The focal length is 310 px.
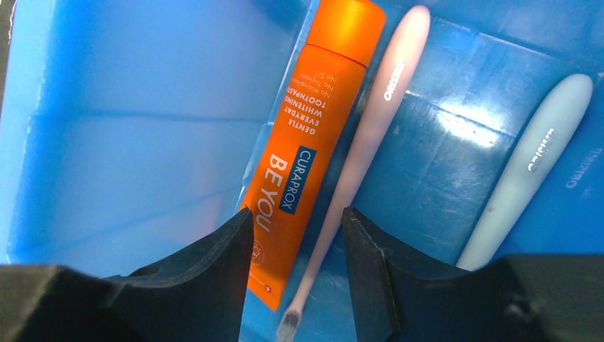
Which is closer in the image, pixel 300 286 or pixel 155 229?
pixel 155 229

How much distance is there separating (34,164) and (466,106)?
0.493ft

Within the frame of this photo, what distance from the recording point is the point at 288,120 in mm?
131

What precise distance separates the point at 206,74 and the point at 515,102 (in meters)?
0.125

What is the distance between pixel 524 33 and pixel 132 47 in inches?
5.55

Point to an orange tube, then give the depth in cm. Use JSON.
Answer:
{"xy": [313, 135], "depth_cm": 12.9}

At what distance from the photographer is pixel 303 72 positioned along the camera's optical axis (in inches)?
4.93

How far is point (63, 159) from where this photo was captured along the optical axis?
73mm

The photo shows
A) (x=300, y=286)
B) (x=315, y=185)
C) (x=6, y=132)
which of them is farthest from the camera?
(x=300, y=286)

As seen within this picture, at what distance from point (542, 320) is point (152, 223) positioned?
116mm

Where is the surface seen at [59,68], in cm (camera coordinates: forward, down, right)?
(6.3, -2.2, -5.0)

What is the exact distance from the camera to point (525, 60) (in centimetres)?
12.5

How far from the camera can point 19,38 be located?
0.061 m

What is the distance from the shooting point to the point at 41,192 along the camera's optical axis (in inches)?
2.83

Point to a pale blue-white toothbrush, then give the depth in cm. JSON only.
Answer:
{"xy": [530, 171], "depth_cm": 12.4}

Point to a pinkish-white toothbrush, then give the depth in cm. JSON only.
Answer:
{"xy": [370, 135], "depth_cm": 14.0}

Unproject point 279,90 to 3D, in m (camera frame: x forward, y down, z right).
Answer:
(0.161, -0.043, -0.012)

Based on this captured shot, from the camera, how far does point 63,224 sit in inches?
3.16

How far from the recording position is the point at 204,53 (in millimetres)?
100

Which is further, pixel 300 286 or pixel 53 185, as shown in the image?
pixel 300 286
